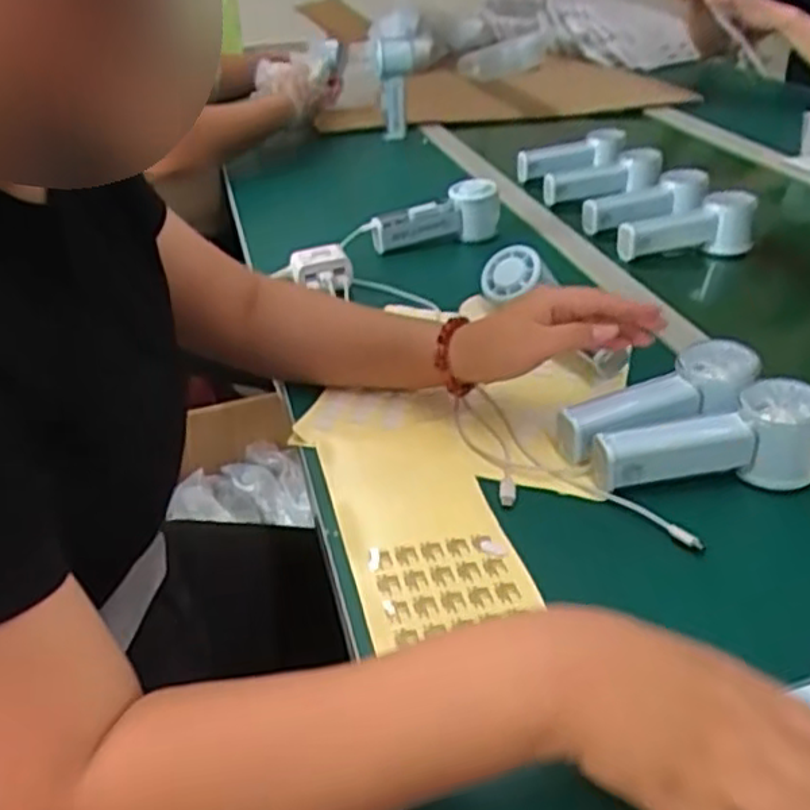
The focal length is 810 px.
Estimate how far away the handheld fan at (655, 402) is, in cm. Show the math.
Edge pixels: (557, 430), (760, 362)
True size ≈ 15.8 cm
Size in pixels = √((760 - 557)² + (430 - 362)²) = 214 px
Distance from the camera = focal length · true size / size in pixels = 810 · 15.8 / 214 = 59.8 cm
